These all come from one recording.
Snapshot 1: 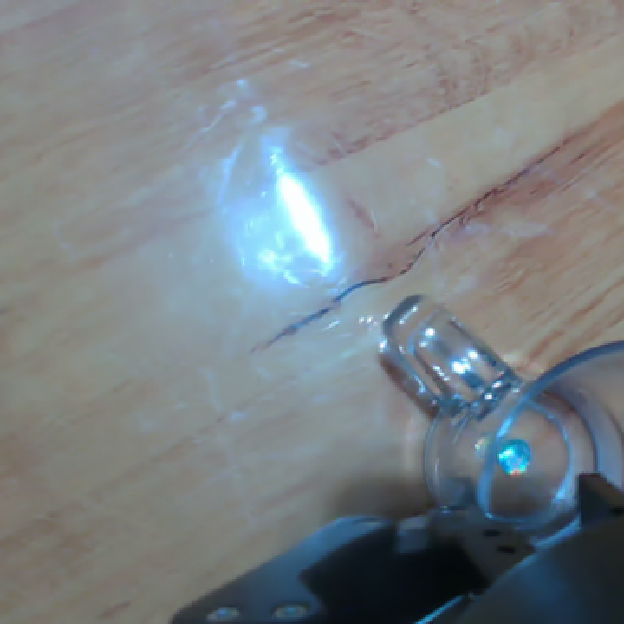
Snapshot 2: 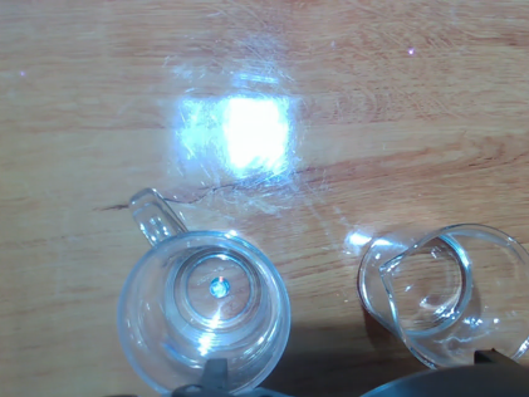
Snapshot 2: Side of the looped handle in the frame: left.
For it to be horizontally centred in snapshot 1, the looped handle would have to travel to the left.
